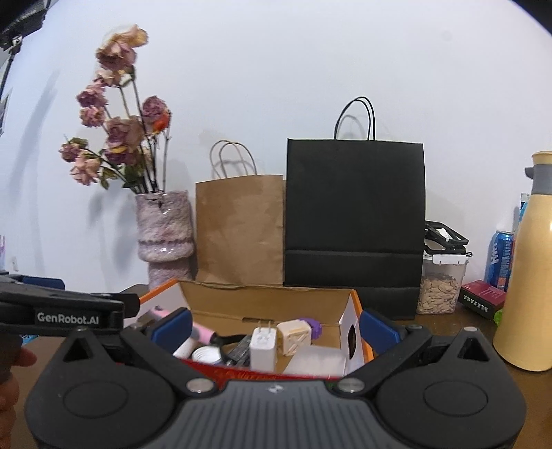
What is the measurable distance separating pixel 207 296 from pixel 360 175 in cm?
34.7

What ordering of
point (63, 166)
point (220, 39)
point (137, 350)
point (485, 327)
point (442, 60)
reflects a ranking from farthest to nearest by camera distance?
point (63, 166) → point (220, 39) → point (442, 60) → point (485, 327) → point (137, 350)

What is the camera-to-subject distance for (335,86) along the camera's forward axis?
47.4cm

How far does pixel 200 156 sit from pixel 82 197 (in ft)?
1.587

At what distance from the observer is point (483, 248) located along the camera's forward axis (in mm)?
479

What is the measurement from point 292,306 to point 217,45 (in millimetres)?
650

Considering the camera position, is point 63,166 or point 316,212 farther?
point 63,166

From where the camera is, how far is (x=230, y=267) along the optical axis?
0.520 meters

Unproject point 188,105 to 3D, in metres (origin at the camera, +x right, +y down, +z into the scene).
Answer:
(-0.221, -0.359, 0.542)

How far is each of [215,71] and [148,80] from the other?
21.7 cm

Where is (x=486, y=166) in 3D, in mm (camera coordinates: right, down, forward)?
(502, -198, 438)

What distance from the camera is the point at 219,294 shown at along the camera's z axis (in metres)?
0.454

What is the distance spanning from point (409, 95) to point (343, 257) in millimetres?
405

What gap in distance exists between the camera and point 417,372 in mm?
56

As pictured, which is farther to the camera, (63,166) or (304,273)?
(63,166)

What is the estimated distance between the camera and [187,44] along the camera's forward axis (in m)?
0.503

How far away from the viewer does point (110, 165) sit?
478mm

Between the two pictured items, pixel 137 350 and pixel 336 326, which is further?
pixel 336 326

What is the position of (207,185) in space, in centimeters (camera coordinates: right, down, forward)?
(-15.3, -14.0, 53.6)

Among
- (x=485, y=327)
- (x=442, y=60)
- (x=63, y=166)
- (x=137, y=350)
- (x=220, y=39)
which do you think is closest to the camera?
(x=137, y=350)

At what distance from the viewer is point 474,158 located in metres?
0.443

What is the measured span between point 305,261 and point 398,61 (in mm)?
513

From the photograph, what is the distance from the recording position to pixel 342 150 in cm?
41.2
